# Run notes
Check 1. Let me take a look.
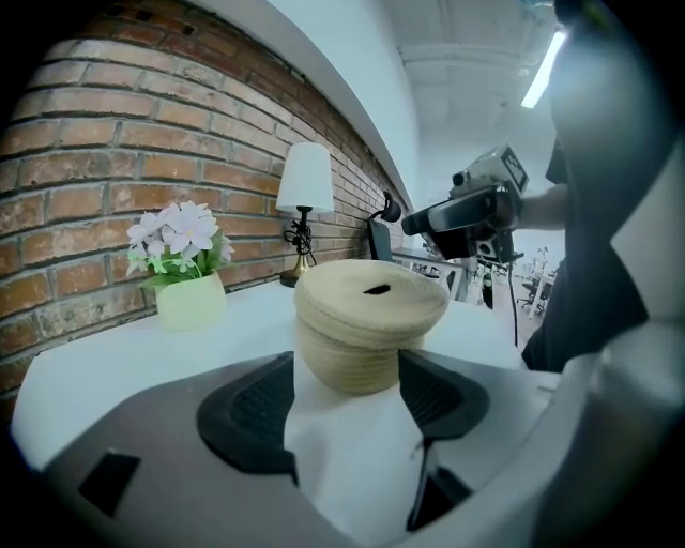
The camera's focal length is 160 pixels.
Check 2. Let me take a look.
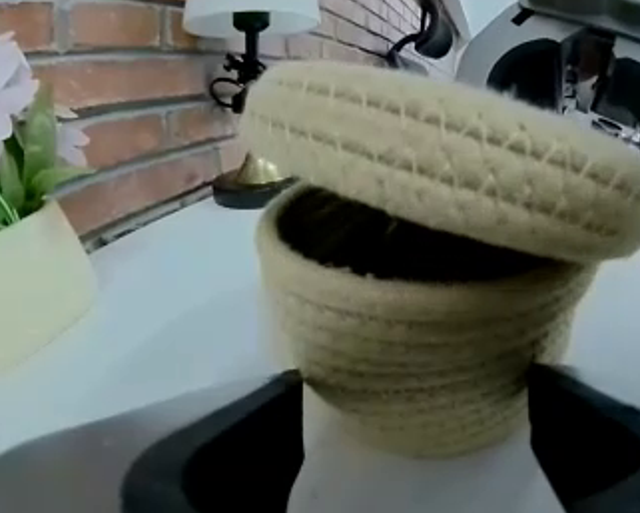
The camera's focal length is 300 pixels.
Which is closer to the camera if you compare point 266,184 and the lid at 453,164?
lid at 453,164
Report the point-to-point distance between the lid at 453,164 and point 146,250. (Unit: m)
0.320
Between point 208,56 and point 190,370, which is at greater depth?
point 208,56
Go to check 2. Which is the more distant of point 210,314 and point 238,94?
point 238,94
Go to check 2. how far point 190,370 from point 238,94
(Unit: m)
0.337
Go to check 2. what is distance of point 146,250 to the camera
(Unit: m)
0.302
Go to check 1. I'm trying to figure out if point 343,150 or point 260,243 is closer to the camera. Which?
point 260,243
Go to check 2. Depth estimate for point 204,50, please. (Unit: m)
0.358
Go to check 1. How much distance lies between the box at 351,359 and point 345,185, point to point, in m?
0.804
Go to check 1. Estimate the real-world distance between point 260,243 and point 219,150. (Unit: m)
0.256
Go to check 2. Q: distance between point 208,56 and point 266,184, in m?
0.198
